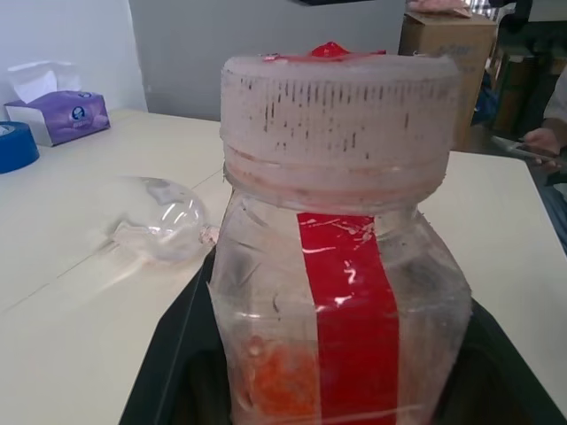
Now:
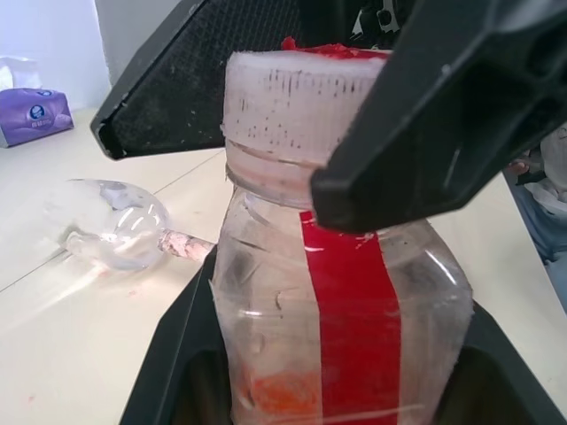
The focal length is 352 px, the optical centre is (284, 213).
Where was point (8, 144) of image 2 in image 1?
[52, 143]
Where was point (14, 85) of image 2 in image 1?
[58, 88]
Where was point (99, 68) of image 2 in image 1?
[132, 70]
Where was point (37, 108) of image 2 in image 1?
[78, 109]
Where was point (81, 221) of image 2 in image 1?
[130, 215]
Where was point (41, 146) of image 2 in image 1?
[81, 145]
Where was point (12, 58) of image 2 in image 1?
[56, 63]
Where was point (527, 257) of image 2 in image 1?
[552, 256]
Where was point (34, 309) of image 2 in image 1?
[88, 293]
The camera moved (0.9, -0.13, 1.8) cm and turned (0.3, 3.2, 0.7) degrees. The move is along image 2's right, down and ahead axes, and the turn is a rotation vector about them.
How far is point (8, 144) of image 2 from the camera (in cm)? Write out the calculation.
Match in image 1: (52, 143)
Lens distortion: too large to triangulate
Estimated depth ≈ 51.1 cm
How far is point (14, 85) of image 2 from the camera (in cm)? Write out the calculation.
Match in image 1: (58, 88)
Lens distortion: too large to triangulate
Estimated depth ≈ 54.7 cm
